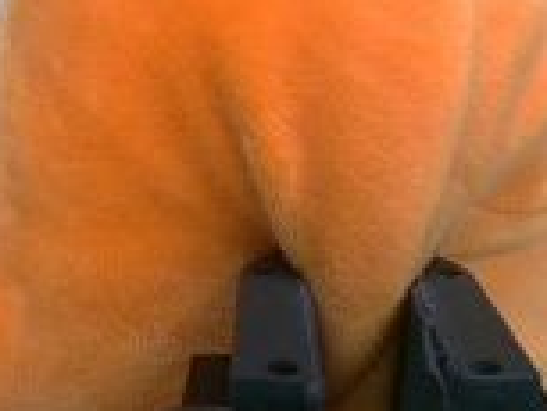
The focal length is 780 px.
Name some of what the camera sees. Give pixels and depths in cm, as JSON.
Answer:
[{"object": "orange plush toy", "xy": [294, 101], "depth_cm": 10.8}]

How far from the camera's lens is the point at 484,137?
0.365 ft

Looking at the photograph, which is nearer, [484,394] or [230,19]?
[484,394]

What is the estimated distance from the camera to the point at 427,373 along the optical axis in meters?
0.08

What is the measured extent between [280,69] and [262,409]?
0.05 m

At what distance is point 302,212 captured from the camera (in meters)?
0.09

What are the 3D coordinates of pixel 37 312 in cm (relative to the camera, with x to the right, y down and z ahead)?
(-3.1, 1.4, 10.0)

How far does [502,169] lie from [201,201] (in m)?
0.04

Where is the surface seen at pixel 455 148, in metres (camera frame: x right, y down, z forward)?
(0.022, -0.007, 0.095)

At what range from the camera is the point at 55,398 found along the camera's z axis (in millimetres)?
104

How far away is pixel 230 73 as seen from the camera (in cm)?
10.9

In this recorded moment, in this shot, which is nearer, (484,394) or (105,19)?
(484,394)

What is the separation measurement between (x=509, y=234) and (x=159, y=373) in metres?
0.05

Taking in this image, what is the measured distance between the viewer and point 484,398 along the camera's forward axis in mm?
74

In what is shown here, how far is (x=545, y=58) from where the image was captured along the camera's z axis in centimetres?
11.9

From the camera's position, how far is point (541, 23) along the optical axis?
11.8 cm

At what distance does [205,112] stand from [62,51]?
20 millimetres
